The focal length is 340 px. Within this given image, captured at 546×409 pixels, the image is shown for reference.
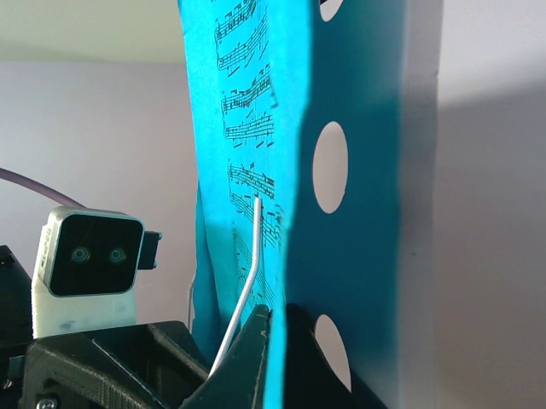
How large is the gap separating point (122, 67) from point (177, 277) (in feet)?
1.636

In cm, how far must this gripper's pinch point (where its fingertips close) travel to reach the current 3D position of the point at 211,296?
12.4

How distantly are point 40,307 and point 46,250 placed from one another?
2.7cm

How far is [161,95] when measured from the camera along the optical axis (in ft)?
2.627

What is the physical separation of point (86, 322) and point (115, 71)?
72.9 centimetres

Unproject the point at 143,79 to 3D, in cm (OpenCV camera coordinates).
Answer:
(-30.4, -29.1, 78.3)

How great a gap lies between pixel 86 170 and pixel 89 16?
29.2cm

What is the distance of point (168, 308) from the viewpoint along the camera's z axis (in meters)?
0.762

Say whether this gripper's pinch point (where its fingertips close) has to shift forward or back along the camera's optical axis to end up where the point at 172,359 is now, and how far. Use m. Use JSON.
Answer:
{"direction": "forward", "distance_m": 0.060}

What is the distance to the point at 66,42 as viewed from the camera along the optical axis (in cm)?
61.7

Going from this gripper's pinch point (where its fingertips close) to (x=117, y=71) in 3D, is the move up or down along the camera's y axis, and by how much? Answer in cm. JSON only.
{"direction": "up", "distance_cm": 33.2}

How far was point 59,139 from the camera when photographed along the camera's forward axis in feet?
2.213

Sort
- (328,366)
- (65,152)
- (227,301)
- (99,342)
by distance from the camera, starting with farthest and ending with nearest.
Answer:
(65,152)
(227,301)
(99,342)
(328,366)

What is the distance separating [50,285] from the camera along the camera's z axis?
0.516ft

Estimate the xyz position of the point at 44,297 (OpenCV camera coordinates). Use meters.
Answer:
(-0.109, 0.046, 0.159)

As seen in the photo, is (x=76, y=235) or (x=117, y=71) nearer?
(x=76, y=235)

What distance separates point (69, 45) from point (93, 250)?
2.107ft

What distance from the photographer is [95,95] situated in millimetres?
720

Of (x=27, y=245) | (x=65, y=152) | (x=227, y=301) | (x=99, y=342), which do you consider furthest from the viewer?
(x=65, y=152)

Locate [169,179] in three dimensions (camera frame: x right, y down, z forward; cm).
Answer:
(-24.0, -5.5, 77.7)

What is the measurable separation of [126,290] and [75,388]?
0.200ft

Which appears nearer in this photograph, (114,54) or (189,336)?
(189,336)

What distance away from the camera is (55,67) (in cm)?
68.0

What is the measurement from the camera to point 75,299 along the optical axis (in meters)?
0.165

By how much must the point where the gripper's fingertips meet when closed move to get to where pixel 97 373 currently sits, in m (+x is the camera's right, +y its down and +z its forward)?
(-0.065, 0.030, 0.025)

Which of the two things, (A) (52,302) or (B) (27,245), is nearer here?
(A) (52,302)

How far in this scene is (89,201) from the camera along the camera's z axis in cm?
68.5
